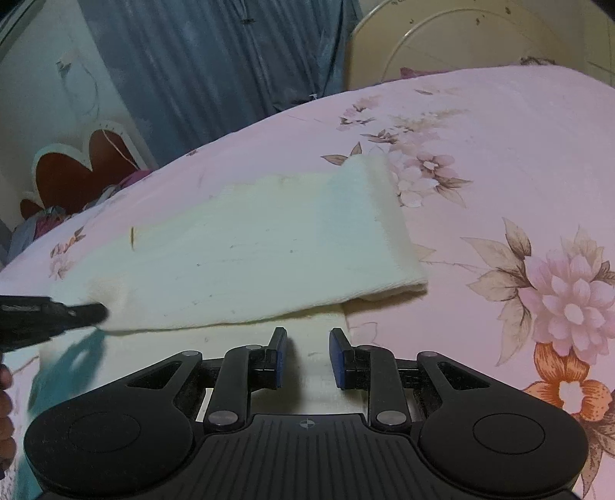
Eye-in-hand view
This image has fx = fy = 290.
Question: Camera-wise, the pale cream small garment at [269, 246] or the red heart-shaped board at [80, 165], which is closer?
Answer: The pale cream small garment

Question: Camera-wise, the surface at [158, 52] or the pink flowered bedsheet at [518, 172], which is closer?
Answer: The pink flowered bedsheet at [518, 172]

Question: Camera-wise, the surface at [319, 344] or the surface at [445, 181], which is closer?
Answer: The surface at [319, 344]

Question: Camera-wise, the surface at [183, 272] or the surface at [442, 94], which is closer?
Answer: The surface at [183, 272]

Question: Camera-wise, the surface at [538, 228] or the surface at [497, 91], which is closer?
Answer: The surface at [538, 228]

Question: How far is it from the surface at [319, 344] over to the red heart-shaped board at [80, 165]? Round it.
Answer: 204 cm

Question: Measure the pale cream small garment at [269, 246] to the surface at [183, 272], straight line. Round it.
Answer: 9 cm

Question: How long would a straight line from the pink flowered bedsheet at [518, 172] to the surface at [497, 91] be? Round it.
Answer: 27 cm

